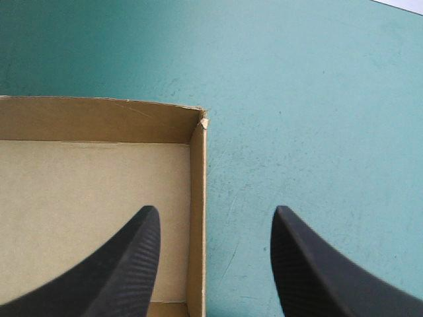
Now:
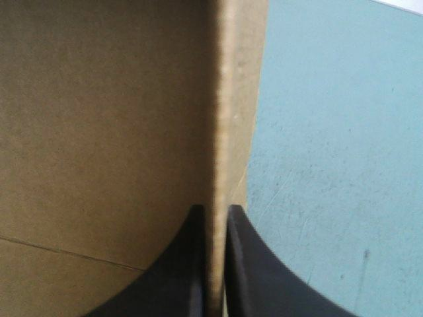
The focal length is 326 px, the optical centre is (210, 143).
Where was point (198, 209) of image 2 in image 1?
on the gripper
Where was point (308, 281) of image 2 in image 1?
[226, 251]
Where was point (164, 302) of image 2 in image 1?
on the gripper
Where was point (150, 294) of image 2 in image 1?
on the gripper
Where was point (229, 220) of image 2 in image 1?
on the gripper
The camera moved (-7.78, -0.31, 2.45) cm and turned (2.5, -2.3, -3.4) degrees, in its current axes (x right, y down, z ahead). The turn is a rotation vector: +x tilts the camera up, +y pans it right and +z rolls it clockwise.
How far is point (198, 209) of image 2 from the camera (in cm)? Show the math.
Same point in image 1: it moves with the camera, so can't triangulate
Depth ≈ 11.4 cm
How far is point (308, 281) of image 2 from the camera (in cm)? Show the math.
Same point in image 1: (226, 251)
Lens distortion: small
Corrected for the turn = (226, 251) rotated by (-2.5, 2.3, 3.4) degrees = (233, 268)
Disparity in x = 233 - 308 = -75 px
Pixels from centre = 233 - 210 = 23 px
Depth = (focal length × move right - pixels from centre × move ahead) / disparity = (326 × (-7.78) - 23 × 2.45) / (-75) = (-2536.28 - 56.35) / (-75) = -2592.63 / (-75) = 34.6 cm
